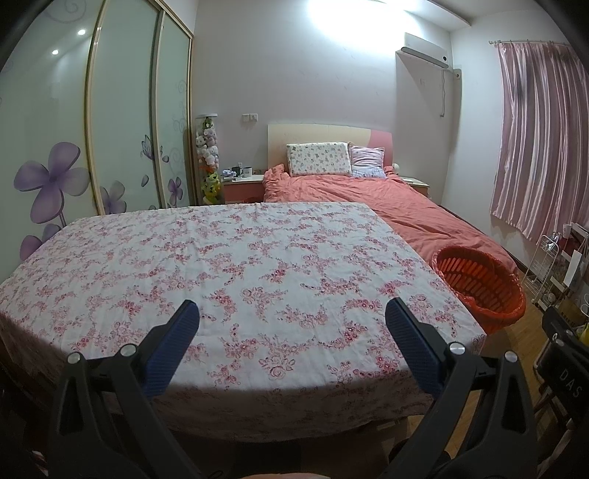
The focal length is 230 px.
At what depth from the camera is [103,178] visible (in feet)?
2.85

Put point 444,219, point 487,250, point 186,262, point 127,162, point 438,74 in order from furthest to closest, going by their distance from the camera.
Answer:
point 438,74
point 444,219
point 127,162
point 487,250
point 186,262

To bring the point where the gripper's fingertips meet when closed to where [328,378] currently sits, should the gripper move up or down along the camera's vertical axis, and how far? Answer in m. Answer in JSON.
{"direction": "down", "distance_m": 0.113}

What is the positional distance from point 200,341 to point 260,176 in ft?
7.25

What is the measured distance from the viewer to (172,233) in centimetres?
50.1

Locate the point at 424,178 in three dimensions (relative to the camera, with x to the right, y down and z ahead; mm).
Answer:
(1819, -861, 2677)

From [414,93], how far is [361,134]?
3.397 feet

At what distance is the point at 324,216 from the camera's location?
1.997 feet

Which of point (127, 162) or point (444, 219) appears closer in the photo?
point (127, 162)

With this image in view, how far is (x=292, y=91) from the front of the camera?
6.805 feet

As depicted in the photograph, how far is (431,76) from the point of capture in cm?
200.4

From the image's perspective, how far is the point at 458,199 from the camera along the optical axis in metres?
2.52

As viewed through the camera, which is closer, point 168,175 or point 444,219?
point 444,219

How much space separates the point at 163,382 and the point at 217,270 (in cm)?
32.3

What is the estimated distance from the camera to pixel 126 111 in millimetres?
975

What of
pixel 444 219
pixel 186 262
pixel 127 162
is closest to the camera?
pixel 186 262

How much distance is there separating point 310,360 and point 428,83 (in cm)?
339.0

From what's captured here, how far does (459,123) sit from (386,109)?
1.20 m

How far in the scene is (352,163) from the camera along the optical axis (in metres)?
2.28

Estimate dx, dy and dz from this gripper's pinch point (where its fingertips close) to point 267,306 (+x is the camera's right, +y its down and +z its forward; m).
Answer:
(-0.036, 0.057, 0.179)

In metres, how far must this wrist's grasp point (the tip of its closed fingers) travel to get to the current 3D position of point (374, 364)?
0.17

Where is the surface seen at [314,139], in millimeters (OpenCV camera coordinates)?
(232, -1094, 2256)

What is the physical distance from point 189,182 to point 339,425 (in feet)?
8.15

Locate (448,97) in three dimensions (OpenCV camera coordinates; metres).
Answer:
(2.197, -2.025, 2.137)

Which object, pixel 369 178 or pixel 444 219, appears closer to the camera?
pixel 444 219

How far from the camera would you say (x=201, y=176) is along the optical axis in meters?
2.24

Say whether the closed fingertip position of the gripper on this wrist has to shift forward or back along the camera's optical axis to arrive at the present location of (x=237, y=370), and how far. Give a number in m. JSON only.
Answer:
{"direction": "forward", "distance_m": 0.084}
